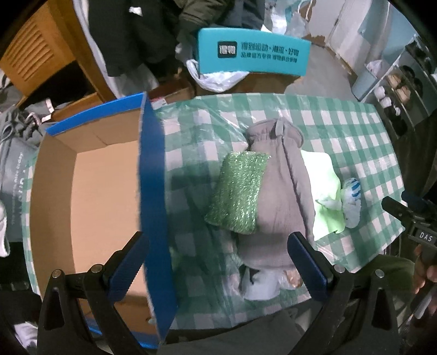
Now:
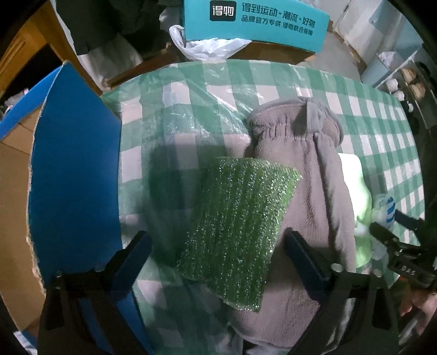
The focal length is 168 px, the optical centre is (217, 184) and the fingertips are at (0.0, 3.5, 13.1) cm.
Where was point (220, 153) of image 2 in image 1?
[230, 151]
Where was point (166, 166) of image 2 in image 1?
[198, 160]
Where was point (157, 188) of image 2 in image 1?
[193, 173]
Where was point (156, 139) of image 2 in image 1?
[191, 145]
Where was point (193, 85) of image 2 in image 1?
[212, 112]
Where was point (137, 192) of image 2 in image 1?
[179, 175]
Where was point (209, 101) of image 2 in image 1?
[222, 122]
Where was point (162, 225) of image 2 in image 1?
[196, 193]
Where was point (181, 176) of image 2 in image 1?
[208, 165]
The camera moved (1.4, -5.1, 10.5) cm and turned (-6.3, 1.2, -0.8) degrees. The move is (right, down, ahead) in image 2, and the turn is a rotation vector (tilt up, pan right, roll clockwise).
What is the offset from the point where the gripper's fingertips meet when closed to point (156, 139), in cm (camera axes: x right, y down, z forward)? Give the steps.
Match in image 1: (191, 145)
Lens distortion: too large to triangulate
Estimated depth ≈ 15.4 cm
Right of the camera ≈ -6.0 cm
Down from the camera ≈ -4.4 cm
From the fingertips = (right, down, depth) - fingertips = (-6.0, -4.4, 15.4) - (0.0, 3.5, 13.1) = (-6.0, -7.9, 2.3) cm
Between the fingers? no
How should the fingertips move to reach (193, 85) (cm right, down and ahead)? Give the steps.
Match in image 1: (212, 112)
Lens distortion: too large to triangulate
Estimated depth ≈ 16.1 cm
Right of the camera ≈ -2.6 cm
Down from the camera ≈ -10.9 cm
From the fingertips = (right, down, depth) - fingertips = (-2.6, -10.9, 16.1) - (0.0, 3.5, 13.1) = (-2.6, -14.4, 3.0) cm
Between the fingers? no
